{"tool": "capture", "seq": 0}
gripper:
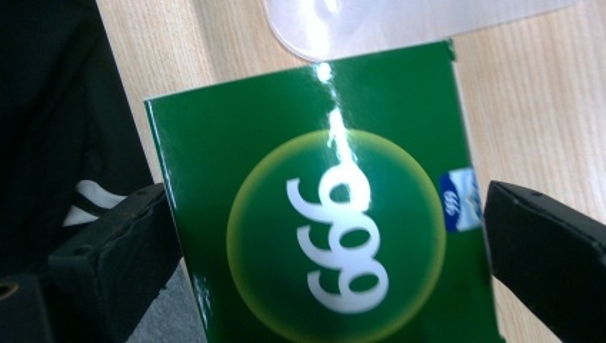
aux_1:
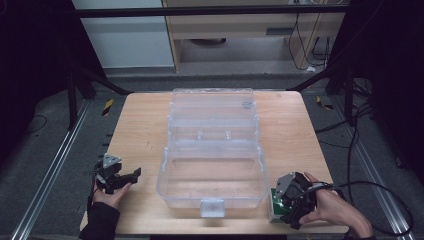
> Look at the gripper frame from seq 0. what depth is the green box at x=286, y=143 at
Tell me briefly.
7.4 cm.
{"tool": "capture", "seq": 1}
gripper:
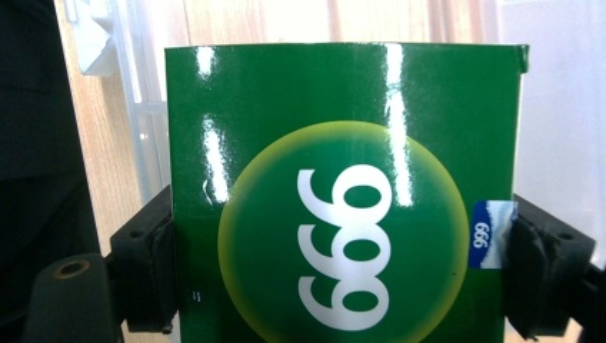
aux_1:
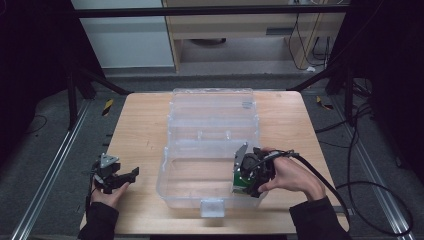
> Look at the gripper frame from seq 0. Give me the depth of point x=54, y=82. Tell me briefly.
Around 18.8 cm.
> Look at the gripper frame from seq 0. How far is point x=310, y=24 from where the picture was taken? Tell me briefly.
Somewhere near 14.8 cm.
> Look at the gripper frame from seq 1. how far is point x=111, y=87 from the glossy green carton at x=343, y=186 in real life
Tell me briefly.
Approximately 18.2 cm.
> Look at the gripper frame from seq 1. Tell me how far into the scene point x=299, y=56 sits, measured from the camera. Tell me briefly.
Looks like 6.5 cm.
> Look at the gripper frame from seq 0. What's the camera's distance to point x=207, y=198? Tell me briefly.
About 7.6 cm from the camera.
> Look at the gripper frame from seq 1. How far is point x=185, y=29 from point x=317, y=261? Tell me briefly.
Just about 18.1 cm.
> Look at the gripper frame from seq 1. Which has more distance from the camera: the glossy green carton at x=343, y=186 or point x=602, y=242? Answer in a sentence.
I think point x=602, y=242.
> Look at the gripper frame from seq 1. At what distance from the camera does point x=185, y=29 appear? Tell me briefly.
Roughly 19.3 cm from the viewpoint.
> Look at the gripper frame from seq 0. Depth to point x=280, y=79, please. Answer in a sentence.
Its depth is about 7.3 cm.
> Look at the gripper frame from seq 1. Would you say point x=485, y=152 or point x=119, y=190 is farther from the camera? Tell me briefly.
Point x=119, y=190, I'd say.
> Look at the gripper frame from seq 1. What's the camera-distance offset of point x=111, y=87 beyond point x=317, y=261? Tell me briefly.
Around 11.7 cm deeper.
